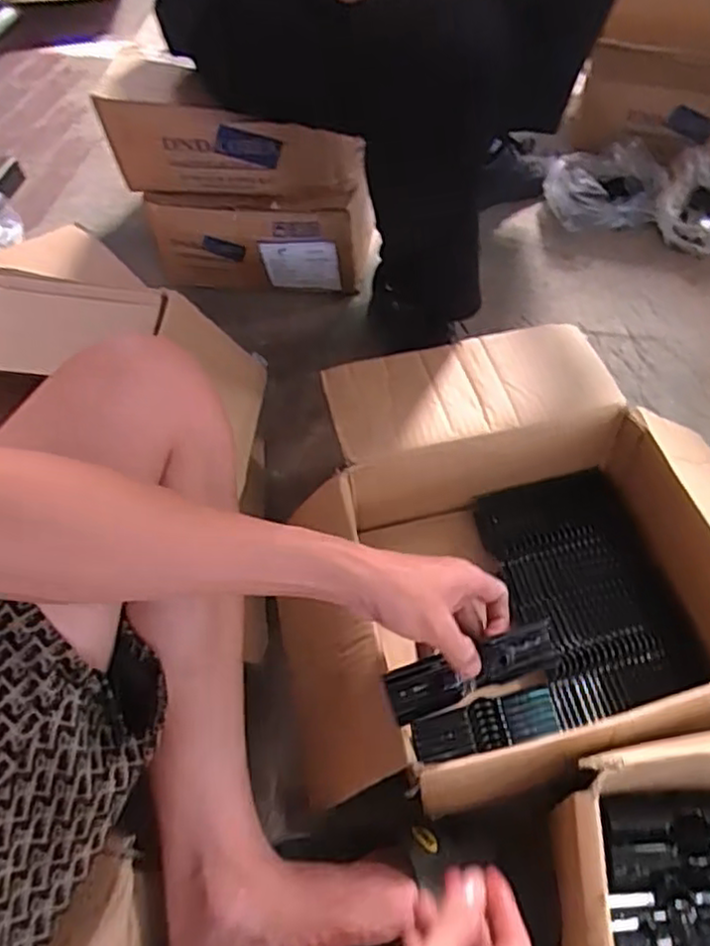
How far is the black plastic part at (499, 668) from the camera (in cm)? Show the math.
Edges: (388, 701), (553, 639)
Actual size ≈ 13.3 cm
Apparent size = √((553 - 388)² + (701 - 639)²) = 176 px
Focal length ≈ 690 px
Depth = focal length · actual size / apparent size = 690 · 13.3 / 176 = 52.1 cm
